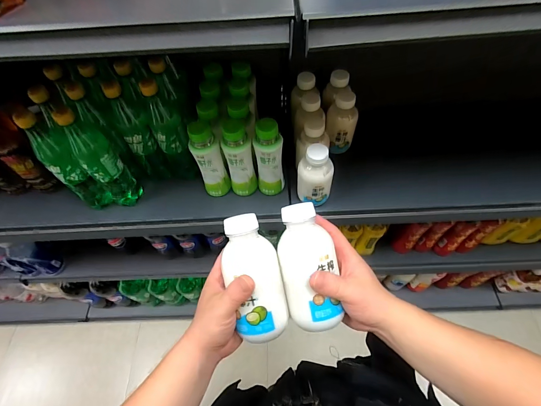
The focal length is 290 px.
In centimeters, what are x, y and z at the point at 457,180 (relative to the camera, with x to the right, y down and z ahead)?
(61.1, -7.5, 94.7)

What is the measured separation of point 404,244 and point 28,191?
1032 mm

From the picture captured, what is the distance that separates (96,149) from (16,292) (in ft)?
3.747

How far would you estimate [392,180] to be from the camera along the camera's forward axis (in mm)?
1091

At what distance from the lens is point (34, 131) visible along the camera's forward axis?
479mm

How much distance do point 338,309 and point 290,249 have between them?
0.285 ft

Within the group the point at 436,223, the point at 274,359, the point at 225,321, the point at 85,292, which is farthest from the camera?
the point at 274,359

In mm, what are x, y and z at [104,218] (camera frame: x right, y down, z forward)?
(-376, 36, 658)

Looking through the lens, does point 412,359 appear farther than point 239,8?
No

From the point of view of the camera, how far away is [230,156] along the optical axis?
53.7 cm

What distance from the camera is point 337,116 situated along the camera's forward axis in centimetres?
61.7

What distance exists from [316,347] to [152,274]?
30.41 inches

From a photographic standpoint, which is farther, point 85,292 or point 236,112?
point 85,292

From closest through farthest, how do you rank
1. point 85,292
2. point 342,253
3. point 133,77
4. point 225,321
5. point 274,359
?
1. point 225,321
2. point 342,253
3. point 133,77
4. point 85,292
5. point 274,359

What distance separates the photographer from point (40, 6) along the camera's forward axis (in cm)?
33.0

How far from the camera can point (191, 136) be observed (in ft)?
1.693

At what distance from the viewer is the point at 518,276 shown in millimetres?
1189

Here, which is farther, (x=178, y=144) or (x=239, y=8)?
(x=178, y=144)

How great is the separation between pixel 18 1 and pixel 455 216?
0.943 meters

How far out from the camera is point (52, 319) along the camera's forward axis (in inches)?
56.02

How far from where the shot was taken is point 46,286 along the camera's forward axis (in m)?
1.164

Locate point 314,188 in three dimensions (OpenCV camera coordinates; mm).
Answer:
(83, -27, 552)

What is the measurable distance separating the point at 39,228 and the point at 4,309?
1209 mm
